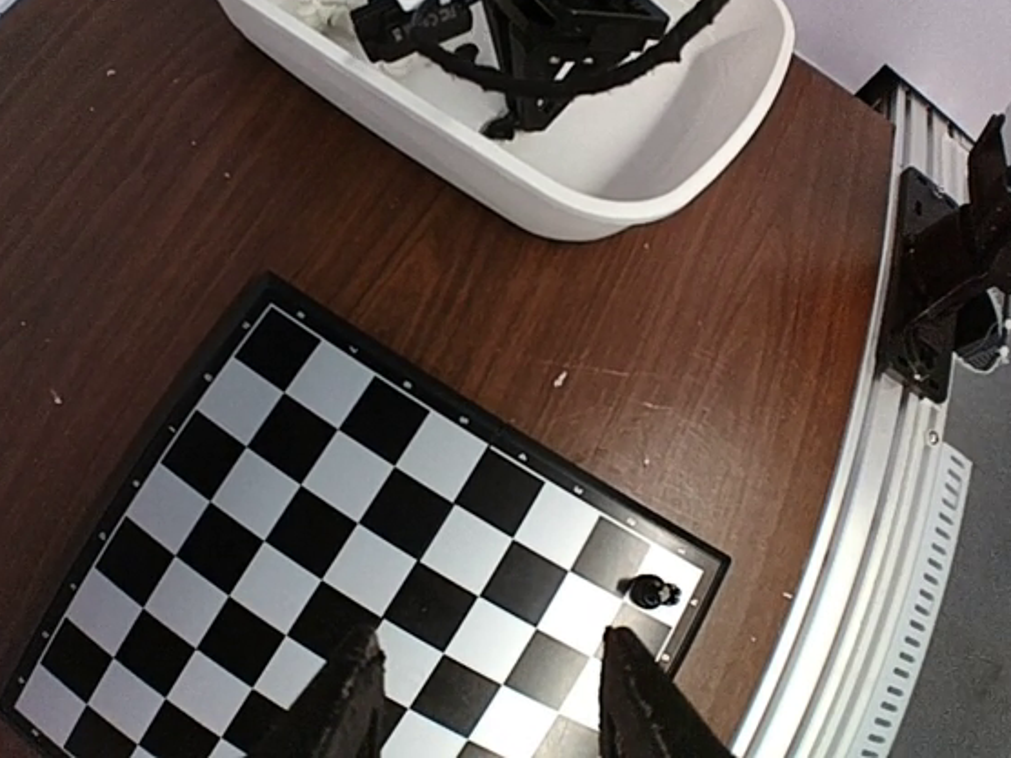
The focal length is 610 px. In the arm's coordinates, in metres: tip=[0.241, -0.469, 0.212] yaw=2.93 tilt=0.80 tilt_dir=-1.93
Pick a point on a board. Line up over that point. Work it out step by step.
Board: pixel (315, 493)
Spot straight below the gripper: (433, 596)
Gap right in the image ≈ -0.056 m
Gap up in the image ≈ 0.044 m
Image right, in the arm's axes = (cos(yaw), sin(yaw)) = (cos(2.93), sin(2.93)) = (-0.978, 0.210)
Image up, in the arm's axes = (-sin(yaw), cos(yaw)) = (-0.210, -0.978)
Move = gap right × image right + gap up × image up = -0.056 × (-0.978, 0.210) + 0.044 × (-0.210, -0.978) = (0.046, -0.055) m
Goal = tip + move = (0.241, -0.469) + (0.046, -0.055) = (0.287, -0.524) m
Distance to move = √(0.046² + (-0.055)²) = 0.072 m
Already lined up (within 0.02 m)? 0.072 ≥ 0.02, so no
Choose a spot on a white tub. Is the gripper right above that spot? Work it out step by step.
White tub: pixel (630, 153)
Spot straight below the gripper: (433, 596)
Gap right in the image ≈ 0.115 m
Gap up in the image ≈ 0.258 m
Image right, in the arm's axes = (cos(yaw), sin(yaw)) = (cos(2.93), sin(2.93)) = (-0.978, 0.210)
Image up, in the arm's axes = (-sin(yaw), cos(yaw)) = (-0.210, -0.978)
Move = gap right × image right + gap up × image up = 0.115 × (-0.978, 0.210) + 0.258 × (-0.210, -0.978) = (-0.167, -0.228) m
Goal = tip + move = (0.241, -0.469) + (-0.167, -0.228) = (0.074, -0.697) m
Distance to move = √((-0.167)² + (-0.228)²) = 0.283 m
Lined up (within 0.02 m)? 0.283 ≥ 0.02, so no
